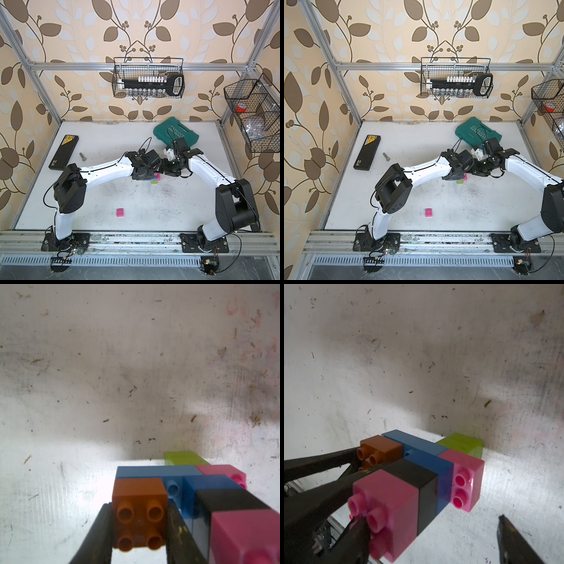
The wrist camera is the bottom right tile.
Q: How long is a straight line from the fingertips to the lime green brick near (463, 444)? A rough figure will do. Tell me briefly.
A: The distance separating the lime green brick near (463, 444) from the fingertips is 9 centimeters.
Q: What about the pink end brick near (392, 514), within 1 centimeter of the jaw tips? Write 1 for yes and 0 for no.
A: 0
